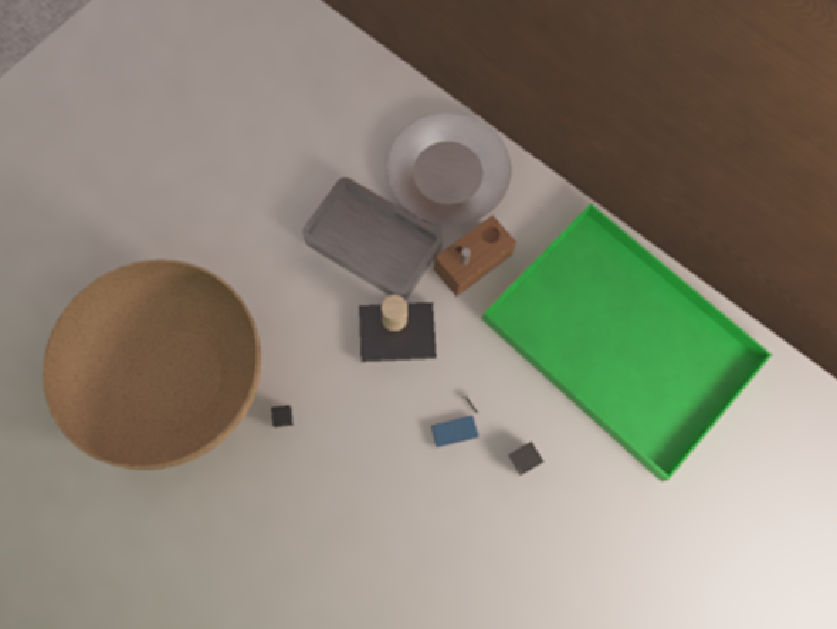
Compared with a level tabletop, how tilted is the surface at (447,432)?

0°.

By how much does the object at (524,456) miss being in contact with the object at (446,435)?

42 mm.

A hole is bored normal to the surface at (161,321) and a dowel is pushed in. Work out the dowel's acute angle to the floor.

58°.

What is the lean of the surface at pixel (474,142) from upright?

67°.

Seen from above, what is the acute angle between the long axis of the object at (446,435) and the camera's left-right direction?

14°.

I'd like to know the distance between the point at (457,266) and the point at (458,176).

154 mm.

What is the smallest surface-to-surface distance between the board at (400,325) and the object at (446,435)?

82 mm.

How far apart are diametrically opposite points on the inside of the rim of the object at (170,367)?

237 mm.

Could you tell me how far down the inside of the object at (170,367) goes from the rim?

92 mm.

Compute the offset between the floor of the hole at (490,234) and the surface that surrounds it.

8 mm.

